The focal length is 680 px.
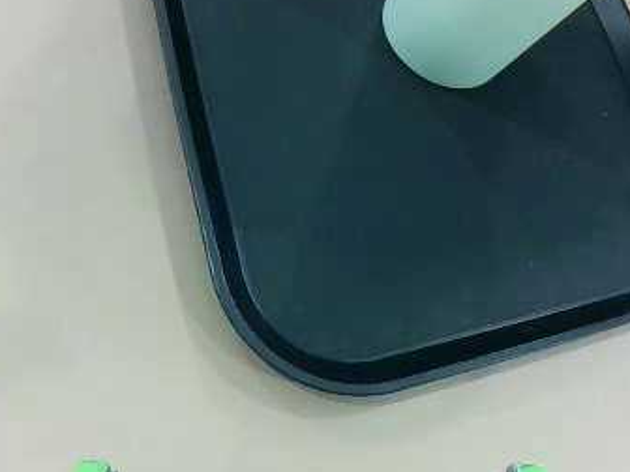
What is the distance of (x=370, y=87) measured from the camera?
31.2 centimetres

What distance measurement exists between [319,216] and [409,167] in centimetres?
5.0

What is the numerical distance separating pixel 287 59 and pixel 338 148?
0.163ft

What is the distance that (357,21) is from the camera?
322 millimetres

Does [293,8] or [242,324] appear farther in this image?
[293,8]

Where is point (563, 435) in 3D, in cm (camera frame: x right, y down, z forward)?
(11.5, 9.1, 29.0)

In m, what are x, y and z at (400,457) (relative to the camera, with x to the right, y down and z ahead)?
(0.036, 0.092, 0.270)

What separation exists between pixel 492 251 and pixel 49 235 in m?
0.193

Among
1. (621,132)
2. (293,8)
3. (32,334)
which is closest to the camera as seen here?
(32,334)

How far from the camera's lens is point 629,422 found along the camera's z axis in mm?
300

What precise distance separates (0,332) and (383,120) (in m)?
0.190

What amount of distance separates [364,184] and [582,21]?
0.598 feet

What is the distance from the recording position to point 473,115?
1.056ft

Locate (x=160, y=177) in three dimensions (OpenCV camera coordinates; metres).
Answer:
(-0.065, -0.025, 0.280)

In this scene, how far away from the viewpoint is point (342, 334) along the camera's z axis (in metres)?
0.274

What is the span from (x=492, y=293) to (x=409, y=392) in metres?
0.059

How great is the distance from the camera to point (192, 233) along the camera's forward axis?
0.277m

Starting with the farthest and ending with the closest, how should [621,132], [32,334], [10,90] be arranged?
[621,132]
[10,90]
[32,334]

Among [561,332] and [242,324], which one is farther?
[561,332]

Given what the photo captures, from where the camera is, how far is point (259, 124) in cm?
29.4

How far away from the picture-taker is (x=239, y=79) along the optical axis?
29.8 cm

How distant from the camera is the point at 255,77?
30.0 cm

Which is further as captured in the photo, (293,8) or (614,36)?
(614,36)
